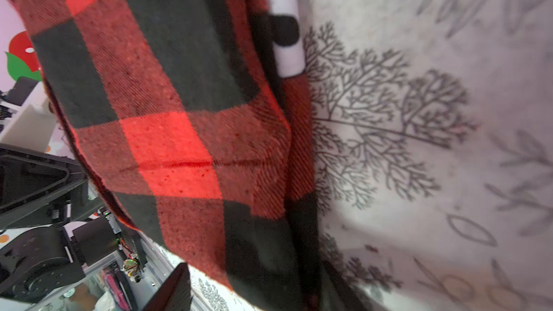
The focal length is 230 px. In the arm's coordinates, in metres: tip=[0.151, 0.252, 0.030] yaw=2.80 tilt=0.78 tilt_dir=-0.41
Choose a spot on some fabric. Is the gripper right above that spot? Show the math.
Fabric: pixel (187, 123)
Spot straight below the gripper: (252, 277)
Error right in the picture ≈ -0.025 m
Error up in the picture ≈ 0.057 m
Picture right, in the arm's axes = (cos(yaw), sin(yaw)) = (cos(2.80), sin(2.80)) = (-0.942, 0.335)
Picture up, in the arm's axes = (-sin(yaw), cos(yaw)) = (-0.335, -0.942)
Move = error right × picture right + error up × picture up = -0.025 × (-0.942, 0.335) + 0.057 × (-0.335, -0.942) = (0.004, -0.062) m
New position = tip + move = (0.151, 0.252) + (0.004, -0.062) = (0.155, 0.190) m
Length of the move = √(0.004² + (-0.062)²) = 0.062 m
Lined up (within 0.02 m)? 0.062 ≥ 0.02, so no
